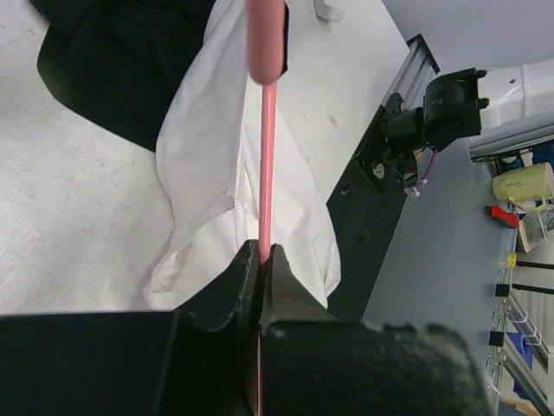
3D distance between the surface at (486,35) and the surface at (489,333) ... 23.3 inches
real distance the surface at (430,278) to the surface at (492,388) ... 11.6 inches
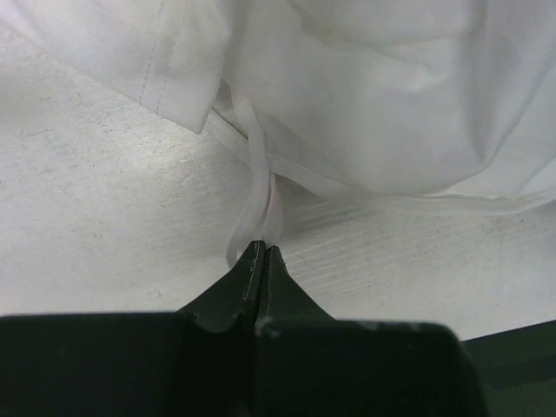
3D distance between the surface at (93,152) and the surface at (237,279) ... 3.3 inches
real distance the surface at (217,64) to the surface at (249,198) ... 2.7 inches
